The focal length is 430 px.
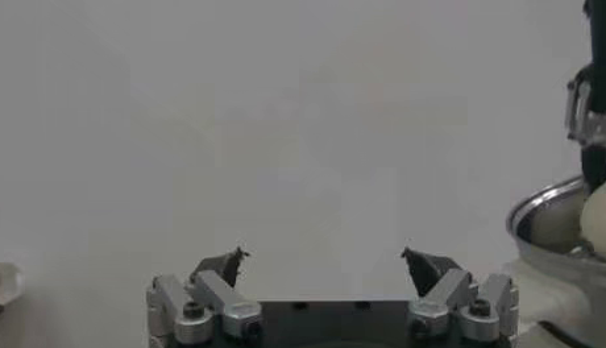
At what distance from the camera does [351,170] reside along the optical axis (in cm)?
64.0

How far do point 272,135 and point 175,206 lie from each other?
0.182 m

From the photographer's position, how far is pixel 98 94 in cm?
63.1

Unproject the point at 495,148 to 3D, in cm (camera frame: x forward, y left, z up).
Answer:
(63.2, -28.2, 3.8)

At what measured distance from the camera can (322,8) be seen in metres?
0.608

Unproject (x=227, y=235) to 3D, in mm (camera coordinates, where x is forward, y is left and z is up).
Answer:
(660, 115, -92)

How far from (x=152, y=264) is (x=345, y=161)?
33.6 cm

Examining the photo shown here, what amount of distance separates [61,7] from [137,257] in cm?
38.6

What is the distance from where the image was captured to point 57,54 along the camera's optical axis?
2.047 ft

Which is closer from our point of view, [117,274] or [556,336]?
[556,336]

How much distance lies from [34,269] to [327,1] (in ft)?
1.987

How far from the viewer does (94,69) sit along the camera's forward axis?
626 mm

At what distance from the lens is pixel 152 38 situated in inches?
24.34

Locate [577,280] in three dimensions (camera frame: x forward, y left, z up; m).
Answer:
(0.301, -0.190, -0.073)

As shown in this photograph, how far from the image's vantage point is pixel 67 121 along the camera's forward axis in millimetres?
638

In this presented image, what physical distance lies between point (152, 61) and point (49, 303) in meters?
0.417

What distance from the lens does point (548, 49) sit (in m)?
0.611

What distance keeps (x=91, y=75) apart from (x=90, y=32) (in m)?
0.062

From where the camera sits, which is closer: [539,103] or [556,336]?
[556,336]

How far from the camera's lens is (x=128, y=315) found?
2.255ft
